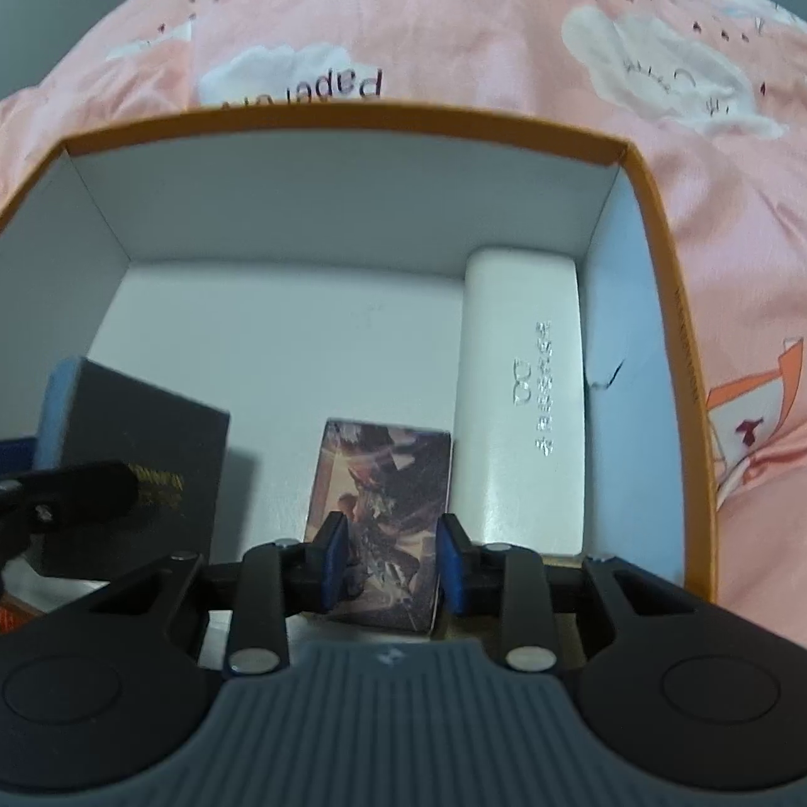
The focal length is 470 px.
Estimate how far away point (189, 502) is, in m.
0.17
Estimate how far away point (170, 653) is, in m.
0.05
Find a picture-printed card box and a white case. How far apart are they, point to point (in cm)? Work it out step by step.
Picture-printed card box: at (383, 493), depth ≈ 19.7 cm
White case: at (522, 398), depth ≈ 20.6 cm
Gap in the image plane ≈ 7.3 cm
Depth gap = 20.6 - 19.7 = 0.9 cm
Distance = √(gap in the image plane² + depth gap²) = √(7.3² + 0.9²) = 7.4 cm
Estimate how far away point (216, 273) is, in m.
0.28
